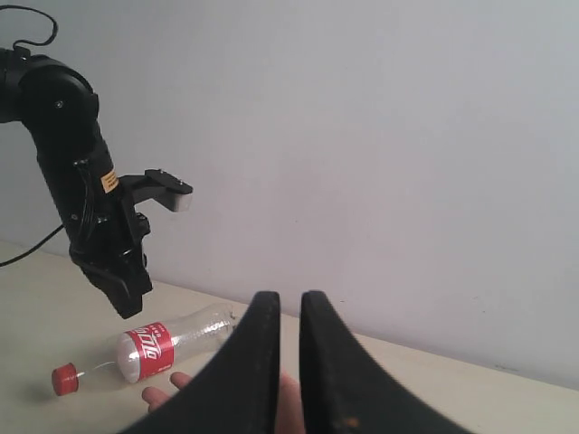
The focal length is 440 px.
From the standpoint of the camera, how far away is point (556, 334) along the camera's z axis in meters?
0.648

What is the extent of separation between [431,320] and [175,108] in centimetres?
53.3

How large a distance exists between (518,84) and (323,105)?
261 mm

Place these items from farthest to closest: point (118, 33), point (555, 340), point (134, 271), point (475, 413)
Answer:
point (118, 33), point (555, 340), point (475, 413), point (134, 271)

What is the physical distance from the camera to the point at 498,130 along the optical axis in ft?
1.991

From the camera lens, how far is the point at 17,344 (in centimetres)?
59.6

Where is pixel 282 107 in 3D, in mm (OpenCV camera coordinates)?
(-8, -142, 686)

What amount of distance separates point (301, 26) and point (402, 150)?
0.759 ft

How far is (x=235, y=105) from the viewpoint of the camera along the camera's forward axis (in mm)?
708

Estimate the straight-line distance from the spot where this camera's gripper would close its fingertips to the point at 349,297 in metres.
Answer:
0.631

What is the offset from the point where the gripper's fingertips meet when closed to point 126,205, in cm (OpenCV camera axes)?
(-15.0, -2.6, 29.5)

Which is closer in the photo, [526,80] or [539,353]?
[526,80]

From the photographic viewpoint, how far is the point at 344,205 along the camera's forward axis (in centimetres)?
69.5

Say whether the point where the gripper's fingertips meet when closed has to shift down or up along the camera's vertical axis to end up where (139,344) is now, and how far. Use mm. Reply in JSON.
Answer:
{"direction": "down", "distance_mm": 143}

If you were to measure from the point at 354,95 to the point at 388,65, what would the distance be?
0.062 m

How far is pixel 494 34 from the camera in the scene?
0.582 metres

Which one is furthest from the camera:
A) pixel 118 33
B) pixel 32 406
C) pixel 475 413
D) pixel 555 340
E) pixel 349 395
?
pixel 118 33

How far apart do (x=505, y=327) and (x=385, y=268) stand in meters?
0.191

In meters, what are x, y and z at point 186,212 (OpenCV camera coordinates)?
(-0.178, 0.023, 0.782)

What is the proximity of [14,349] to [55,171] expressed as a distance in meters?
0.344

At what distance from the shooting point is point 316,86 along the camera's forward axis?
663 millimetres

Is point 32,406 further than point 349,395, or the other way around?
point 32,406

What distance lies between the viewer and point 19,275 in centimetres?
78.5

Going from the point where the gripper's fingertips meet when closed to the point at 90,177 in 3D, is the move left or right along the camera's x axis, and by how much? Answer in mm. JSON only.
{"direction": "left", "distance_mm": 170}

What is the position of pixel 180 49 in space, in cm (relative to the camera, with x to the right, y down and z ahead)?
(-17.1, -23.9, 71.2)

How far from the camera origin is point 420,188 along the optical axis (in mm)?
655

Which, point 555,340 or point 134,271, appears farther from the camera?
point 555,340
